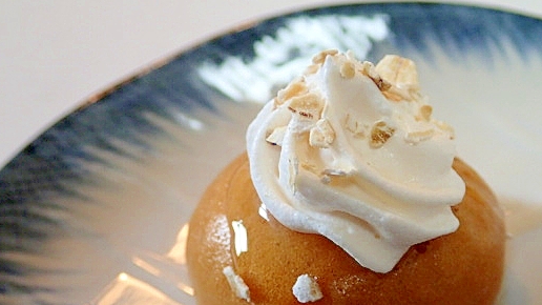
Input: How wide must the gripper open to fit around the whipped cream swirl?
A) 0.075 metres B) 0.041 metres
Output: B
